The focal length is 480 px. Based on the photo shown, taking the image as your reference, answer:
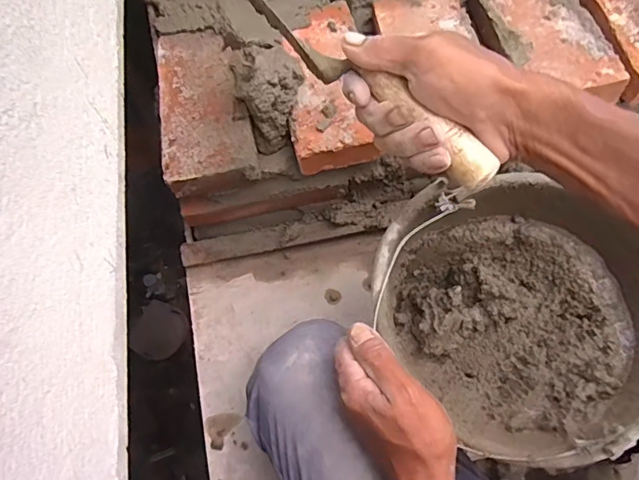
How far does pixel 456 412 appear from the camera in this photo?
40.9cm

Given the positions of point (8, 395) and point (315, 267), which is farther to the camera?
point (315, 267)

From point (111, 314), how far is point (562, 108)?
31.8 cm

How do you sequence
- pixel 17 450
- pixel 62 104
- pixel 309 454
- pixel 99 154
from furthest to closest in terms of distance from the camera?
pixel 309 454
pixel 99 154
pixel 62 104
pixel 17 450

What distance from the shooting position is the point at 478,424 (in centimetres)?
40.8

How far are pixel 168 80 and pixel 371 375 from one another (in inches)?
15.14

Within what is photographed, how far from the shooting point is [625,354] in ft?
1.422

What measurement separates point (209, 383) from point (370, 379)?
25.6cm

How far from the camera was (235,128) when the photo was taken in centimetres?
49.4

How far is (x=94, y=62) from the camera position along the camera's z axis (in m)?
0.338

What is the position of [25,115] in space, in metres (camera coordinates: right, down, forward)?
(-0.146, -0.062, 0.229)

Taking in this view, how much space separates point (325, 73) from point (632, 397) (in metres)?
0.360

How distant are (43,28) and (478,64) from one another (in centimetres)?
26.6

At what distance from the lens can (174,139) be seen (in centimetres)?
49.8

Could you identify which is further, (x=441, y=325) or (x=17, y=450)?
(x=441, y=325)

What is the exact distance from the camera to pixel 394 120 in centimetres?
34.1

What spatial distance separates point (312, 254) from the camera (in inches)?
23.38

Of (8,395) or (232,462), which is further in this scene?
(232,462)

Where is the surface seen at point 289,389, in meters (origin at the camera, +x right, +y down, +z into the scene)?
(-0.027, 0.132, 0.420)

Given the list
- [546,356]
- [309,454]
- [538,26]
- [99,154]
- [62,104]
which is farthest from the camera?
[538,26]

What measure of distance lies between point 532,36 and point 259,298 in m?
0.419

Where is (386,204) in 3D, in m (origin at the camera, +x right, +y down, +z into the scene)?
(0.080, -0.043, 0.585)

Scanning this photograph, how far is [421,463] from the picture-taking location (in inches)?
13.61
